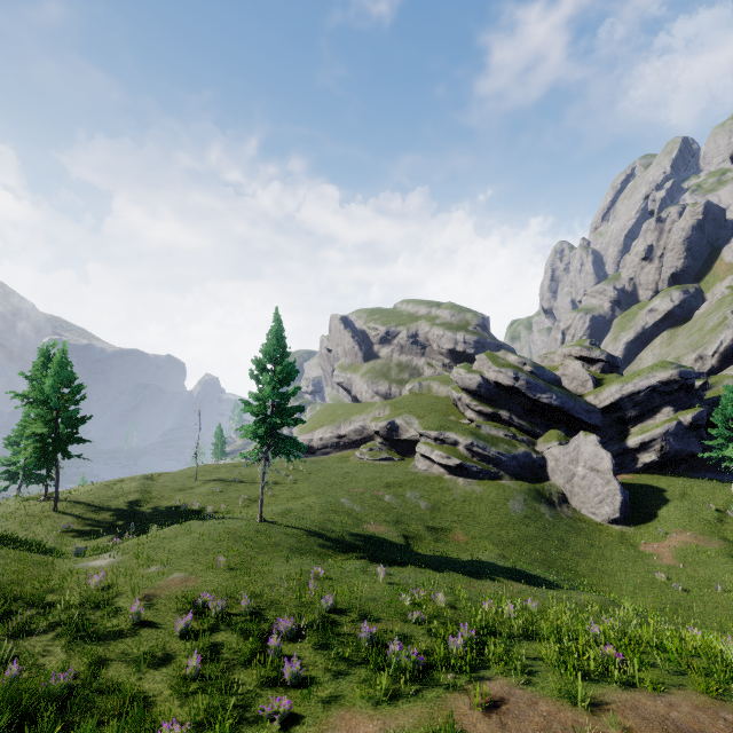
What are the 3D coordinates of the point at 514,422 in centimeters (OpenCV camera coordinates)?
(1913, 717, 4728)

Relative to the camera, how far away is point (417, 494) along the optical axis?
38.0m

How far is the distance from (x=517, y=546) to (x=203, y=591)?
2507 centimetres

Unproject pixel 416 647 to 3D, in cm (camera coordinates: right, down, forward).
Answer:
(170, 957, 1248)

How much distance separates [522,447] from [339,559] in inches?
1166

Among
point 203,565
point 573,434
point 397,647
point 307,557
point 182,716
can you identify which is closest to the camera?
point 182,716

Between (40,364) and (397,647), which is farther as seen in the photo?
(40,364)

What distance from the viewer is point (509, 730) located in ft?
28.1

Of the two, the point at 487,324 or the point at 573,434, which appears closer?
the point at 573,434

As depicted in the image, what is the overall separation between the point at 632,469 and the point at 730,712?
41691 millimetres

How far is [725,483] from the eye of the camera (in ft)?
123

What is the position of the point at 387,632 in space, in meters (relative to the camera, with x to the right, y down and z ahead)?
(0.75, 9.49, 13.05)

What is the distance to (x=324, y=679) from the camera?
35.5 ft

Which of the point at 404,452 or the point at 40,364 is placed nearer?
the point at 40,364

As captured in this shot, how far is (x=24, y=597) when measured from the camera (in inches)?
591

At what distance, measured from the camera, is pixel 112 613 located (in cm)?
1411

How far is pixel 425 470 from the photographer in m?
45.0

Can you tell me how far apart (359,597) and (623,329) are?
84120 millimetres

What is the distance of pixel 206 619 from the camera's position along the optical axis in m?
13.5

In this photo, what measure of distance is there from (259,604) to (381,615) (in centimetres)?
516

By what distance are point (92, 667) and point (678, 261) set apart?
105 meters

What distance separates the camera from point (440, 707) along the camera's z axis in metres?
9.41

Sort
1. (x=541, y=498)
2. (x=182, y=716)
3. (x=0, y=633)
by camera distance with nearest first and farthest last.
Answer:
(x=182, y=716)
(x=0, y=633)
(x=541, y=498)
